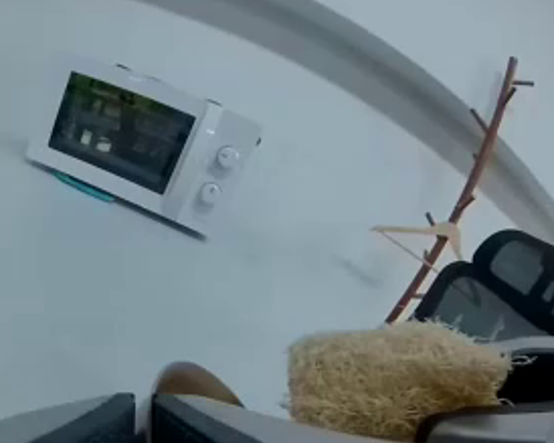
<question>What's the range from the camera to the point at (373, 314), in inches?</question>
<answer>51.7 in</answer>
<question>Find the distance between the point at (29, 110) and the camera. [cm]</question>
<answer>81.8 cm</answer>
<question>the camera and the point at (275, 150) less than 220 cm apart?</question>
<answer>yes</answer>
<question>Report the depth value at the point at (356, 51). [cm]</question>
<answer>108.5 cm</answer>
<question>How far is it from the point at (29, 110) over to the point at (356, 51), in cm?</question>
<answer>119.1 cm</answer>
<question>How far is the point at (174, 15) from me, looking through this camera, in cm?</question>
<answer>90.7 cm</answer>
